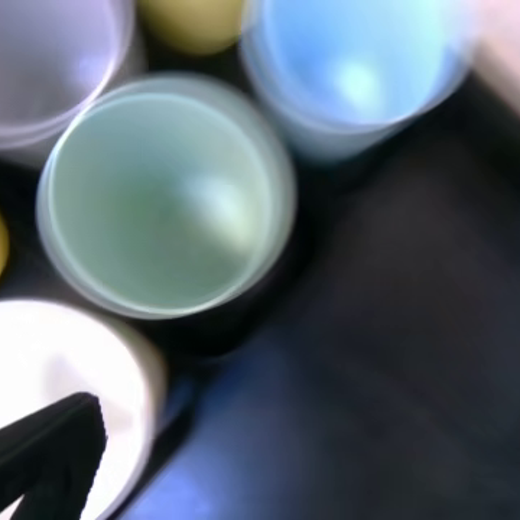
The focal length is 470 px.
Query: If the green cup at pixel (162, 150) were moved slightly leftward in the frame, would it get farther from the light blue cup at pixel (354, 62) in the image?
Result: yes
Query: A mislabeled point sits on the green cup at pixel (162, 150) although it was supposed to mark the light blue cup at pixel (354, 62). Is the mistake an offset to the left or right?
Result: left
